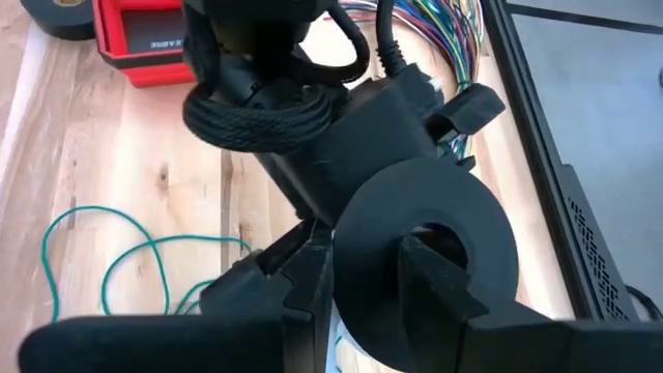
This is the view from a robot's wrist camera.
pixel (18,273) camera depth (inches) = 10.0
nearer to lens (pixel (584,89) / pixel (493,75)) = pixel (493,75)
pixel (498,60) depth (from camera) (inches) = 17.9
